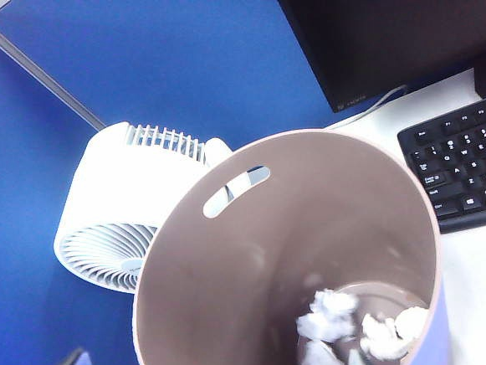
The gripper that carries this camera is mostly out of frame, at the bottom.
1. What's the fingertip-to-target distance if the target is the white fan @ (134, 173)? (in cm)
34
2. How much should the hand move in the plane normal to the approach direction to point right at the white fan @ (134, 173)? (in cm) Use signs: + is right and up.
(-12, -9)
